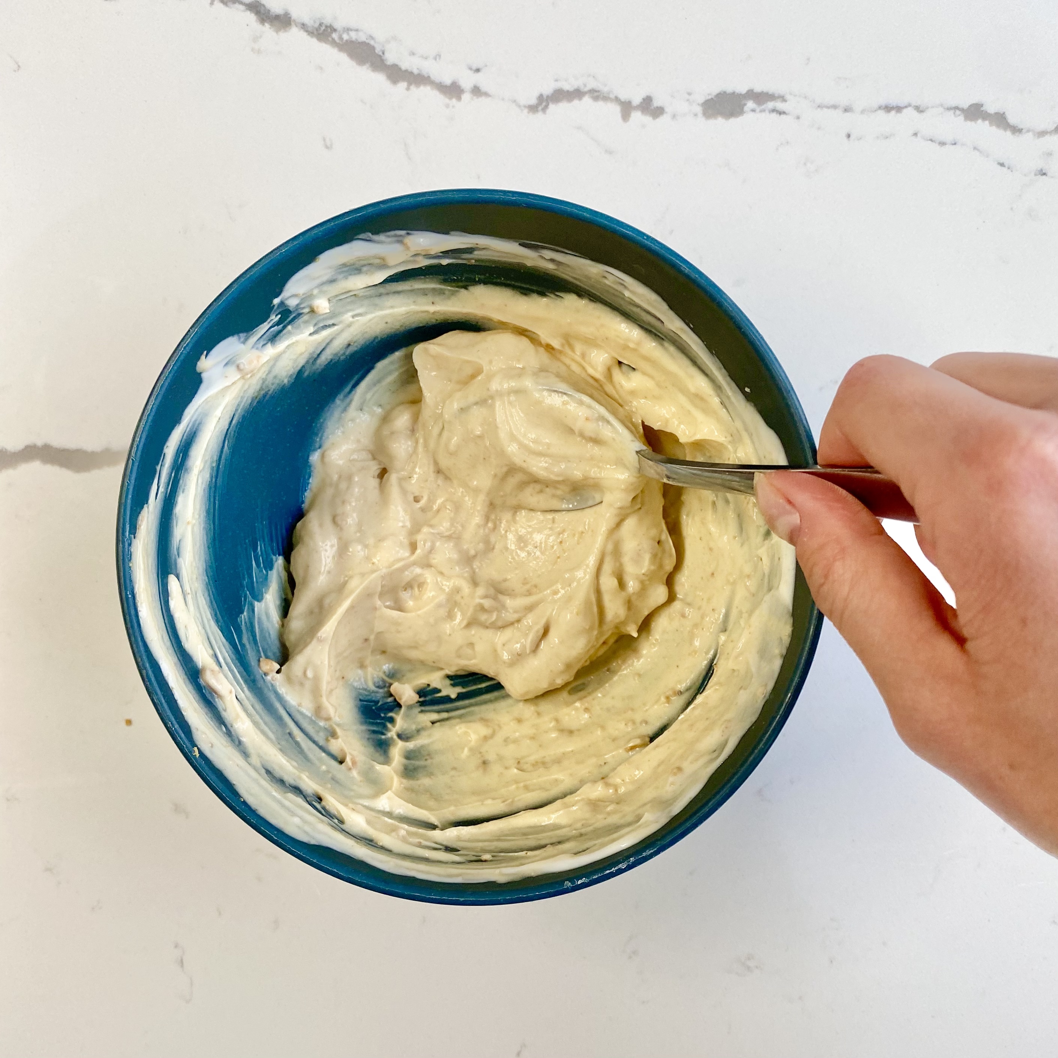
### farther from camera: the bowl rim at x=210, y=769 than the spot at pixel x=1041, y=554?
yes

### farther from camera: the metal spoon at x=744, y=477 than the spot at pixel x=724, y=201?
no

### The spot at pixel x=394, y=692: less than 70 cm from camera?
yes

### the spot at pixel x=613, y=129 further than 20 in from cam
no

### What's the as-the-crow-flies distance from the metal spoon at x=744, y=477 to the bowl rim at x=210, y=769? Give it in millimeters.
~135 mm

